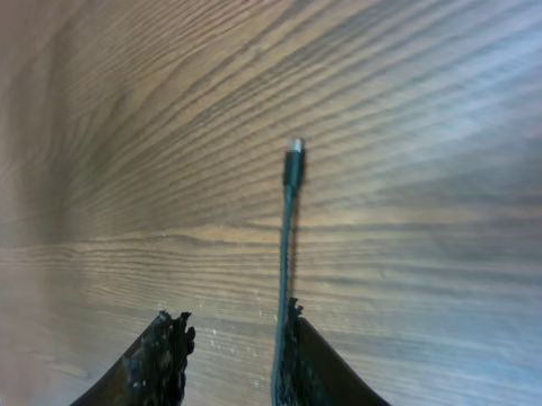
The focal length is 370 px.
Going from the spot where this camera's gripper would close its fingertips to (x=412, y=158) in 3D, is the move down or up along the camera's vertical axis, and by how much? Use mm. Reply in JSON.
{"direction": "up", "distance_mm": 56}

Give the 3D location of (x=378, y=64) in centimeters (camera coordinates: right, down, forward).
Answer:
(5.2, -6.8, 18.3)

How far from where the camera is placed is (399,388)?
0.207 m

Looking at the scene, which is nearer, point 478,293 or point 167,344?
point 167,344

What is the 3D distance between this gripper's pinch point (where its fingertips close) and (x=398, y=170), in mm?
127

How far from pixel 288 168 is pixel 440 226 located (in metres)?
0.083

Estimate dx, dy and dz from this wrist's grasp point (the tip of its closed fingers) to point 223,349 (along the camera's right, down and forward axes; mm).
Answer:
(-29, 79, 188)

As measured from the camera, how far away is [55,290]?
44.5cm

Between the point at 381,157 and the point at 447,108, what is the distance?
3.6 centimetres

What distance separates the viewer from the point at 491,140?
0.536ft

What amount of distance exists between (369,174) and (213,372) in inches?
8.12

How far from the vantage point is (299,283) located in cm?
23.2

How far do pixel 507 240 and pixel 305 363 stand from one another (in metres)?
0.131

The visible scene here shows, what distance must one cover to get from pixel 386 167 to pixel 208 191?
12.6 cm

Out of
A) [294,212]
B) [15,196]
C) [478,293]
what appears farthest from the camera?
[15,196]

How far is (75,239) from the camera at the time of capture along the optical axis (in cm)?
39.0

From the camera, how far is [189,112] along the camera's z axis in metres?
0.259

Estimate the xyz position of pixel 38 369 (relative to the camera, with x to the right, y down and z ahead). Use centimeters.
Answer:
(-36.0, 25.9, 53.6)

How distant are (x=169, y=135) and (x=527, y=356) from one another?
24.7 centimetres

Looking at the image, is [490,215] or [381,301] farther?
[381,301]

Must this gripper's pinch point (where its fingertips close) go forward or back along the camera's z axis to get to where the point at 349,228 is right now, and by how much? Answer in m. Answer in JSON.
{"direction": "forward", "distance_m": 0.112}

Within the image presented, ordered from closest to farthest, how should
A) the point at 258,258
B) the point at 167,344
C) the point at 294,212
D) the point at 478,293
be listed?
the point at 167,344 < the point at 478,293 < the point at 294,212 < the point at 258,258

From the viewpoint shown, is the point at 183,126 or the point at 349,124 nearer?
the point at 349,124

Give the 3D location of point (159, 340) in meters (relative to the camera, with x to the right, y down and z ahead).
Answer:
(-0.023, 0.029, 0.074)

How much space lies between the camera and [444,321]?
188 millimetres

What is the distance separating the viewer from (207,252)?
0.273 m

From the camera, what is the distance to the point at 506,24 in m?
0.154
